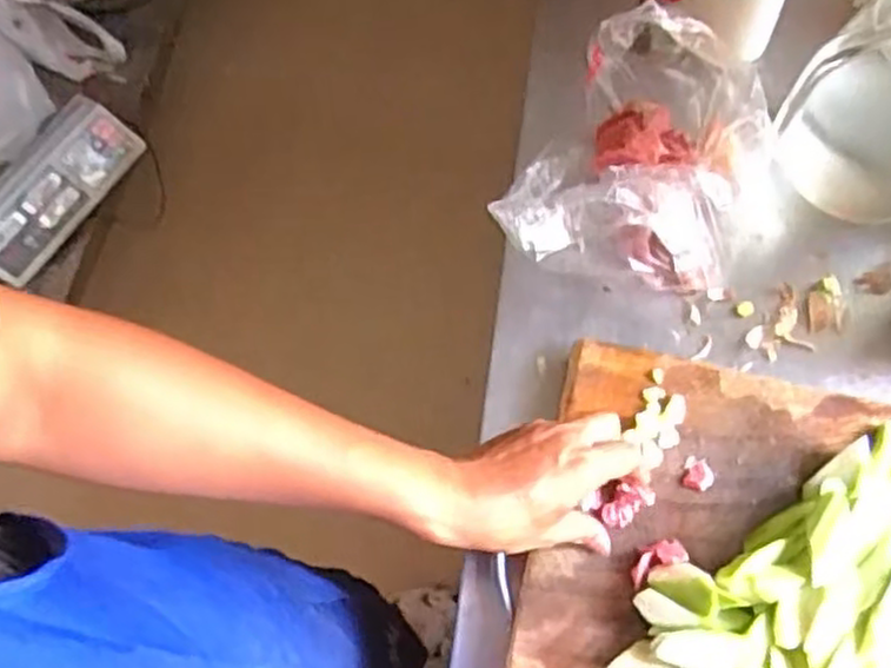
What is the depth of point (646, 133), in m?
0.600
